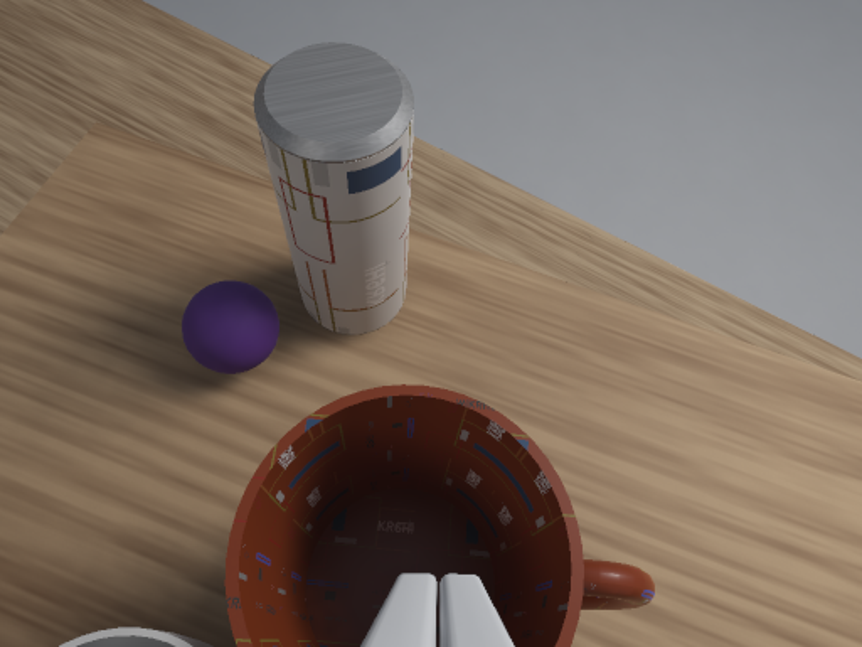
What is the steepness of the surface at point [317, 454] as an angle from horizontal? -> 89 degrees.
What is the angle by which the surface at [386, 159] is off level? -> 90 degrees.
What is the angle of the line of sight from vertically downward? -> 27 degrees.
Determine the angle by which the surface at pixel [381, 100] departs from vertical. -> 90 degrees.
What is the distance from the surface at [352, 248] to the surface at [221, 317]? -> 7.0cm.
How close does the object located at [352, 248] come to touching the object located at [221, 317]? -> 1.5cm.
